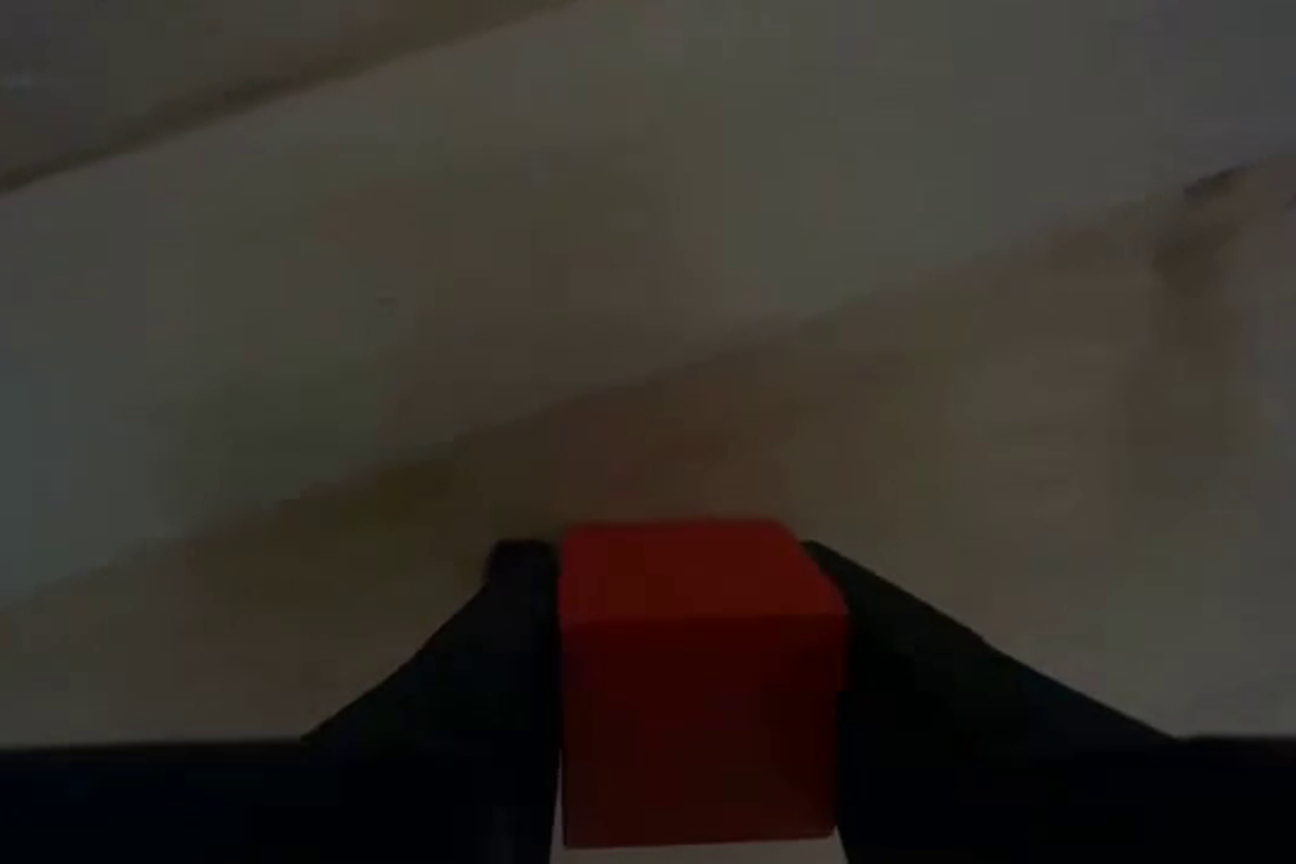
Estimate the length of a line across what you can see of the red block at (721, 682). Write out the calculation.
True size ≈ 2.9 cm
Edges: (561, 686), (842, 680)
Apparent size = √((842 − 561)² + (686 − 680)²) = 281 px
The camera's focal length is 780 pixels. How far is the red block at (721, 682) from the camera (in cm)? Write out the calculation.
Distance from the camera = focal length × true size / apparent size = 780 × 2.9 / 281 = 8.0 cm
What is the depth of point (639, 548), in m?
0.10
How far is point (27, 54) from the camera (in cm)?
8.4
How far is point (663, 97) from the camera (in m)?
0.09
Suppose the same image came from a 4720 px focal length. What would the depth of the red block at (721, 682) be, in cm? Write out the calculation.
Distance from the camera = focal length × true size / apparent size = 4720 × 2.9 / 281 = 48.7 cm
